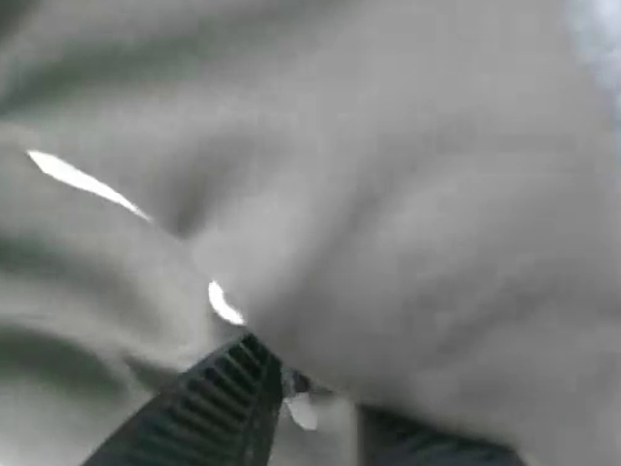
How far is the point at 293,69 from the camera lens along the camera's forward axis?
0.100 m

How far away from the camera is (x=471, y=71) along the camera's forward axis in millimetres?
93

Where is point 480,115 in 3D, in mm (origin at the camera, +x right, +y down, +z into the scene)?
(29, -20, 94)

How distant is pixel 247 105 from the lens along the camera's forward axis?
4.12 inches

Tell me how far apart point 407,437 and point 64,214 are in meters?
0.090

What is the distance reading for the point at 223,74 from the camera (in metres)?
0.104

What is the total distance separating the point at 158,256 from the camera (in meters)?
0.131

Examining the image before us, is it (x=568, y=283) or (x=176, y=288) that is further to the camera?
(x=176, y=288)

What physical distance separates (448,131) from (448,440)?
2.06 inches

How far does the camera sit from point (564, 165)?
0.095 meters

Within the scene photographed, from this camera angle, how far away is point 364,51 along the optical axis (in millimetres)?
96

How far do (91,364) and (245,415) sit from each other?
0.063 meters

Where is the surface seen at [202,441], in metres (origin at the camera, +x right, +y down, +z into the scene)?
(-0.017, 0.033, 0.090)

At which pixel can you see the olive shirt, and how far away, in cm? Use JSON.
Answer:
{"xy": [412, 182], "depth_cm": 10.1}

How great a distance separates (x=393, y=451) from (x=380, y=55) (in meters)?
0.066

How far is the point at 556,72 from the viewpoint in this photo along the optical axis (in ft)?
0.298

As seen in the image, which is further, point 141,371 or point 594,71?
point 141,371
